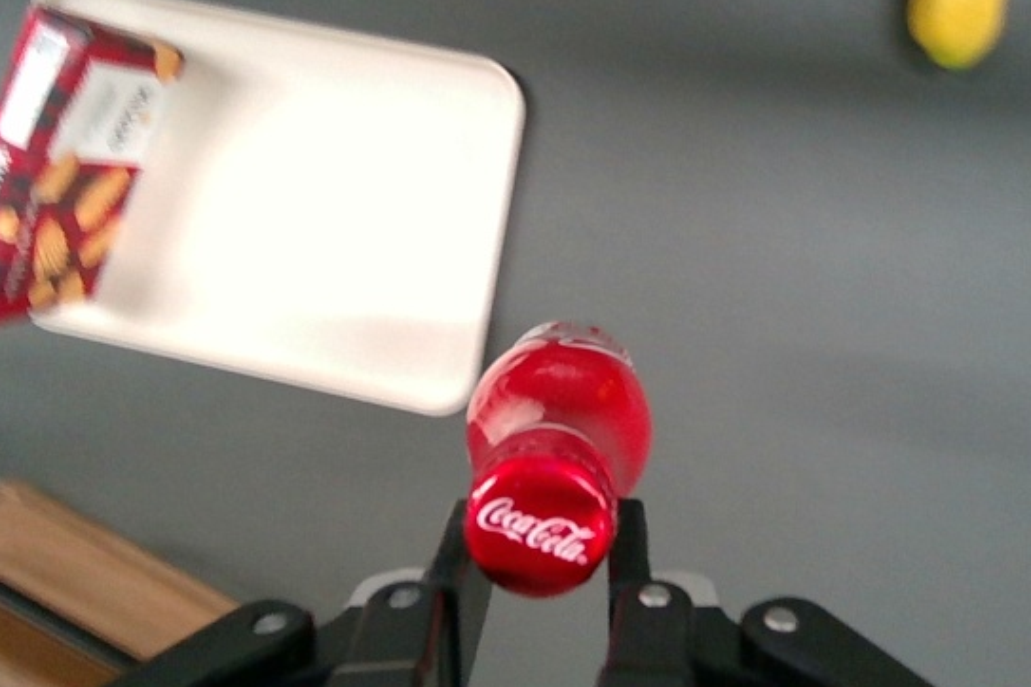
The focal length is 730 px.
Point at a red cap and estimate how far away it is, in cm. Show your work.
Position in the image: (543, 505)
Edge pixels: (494, 579), (590, 451)
Span in pixels = sqrt((590 - 494)^2 + (579 - 451)^2) = 160 px
Real span: about 2.7 cm
Distance = focal length * real span / span in pixels = 730 * 2.7 / 160 = 12.3 cm
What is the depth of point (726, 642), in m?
0.103
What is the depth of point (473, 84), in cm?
52.2
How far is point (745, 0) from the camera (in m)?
0.503
